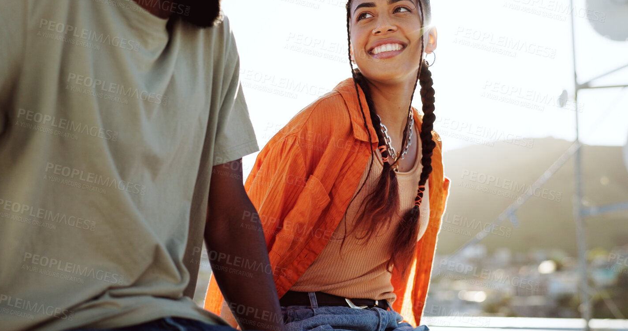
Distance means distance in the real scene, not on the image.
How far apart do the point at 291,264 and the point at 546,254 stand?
1820 inches

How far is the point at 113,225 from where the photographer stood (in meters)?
1.24

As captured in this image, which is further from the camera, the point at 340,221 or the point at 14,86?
the point at 340,221

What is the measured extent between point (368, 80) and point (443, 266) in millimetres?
4932

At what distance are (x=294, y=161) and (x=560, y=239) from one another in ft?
171

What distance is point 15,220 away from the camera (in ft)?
3.76

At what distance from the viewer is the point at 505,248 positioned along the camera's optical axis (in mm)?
55311

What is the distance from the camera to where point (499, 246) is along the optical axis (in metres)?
57.8

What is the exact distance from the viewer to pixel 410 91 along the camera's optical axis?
266 centimetres

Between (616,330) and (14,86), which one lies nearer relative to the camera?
(14,86)

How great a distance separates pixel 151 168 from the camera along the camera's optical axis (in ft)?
4.36

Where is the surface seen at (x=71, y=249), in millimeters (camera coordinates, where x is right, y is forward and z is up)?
(-453, 1193, -158)

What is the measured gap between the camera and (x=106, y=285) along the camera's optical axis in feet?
3.94

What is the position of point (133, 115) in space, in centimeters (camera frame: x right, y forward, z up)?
(-37, 129, 10)

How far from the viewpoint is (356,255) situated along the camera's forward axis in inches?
87.5

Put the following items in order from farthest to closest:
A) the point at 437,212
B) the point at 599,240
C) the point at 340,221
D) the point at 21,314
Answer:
the point at 599,240
the point at 437,212
the point at 340,221
the point at 21,314

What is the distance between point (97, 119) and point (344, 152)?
3.83 ft

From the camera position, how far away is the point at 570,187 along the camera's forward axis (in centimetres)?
4736

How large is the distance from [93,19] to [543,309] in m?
28.4

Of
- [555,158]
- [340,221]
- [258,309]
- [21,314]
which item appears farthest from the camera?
[555,158]

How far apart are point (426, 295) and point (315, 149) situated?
0.95 meters

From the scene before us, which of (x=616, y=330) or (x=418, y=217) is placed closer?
(x=418, y=217)

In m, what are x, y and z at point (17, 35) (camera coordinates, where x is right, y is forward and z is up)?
(-0.53, 1.14, 0.23)
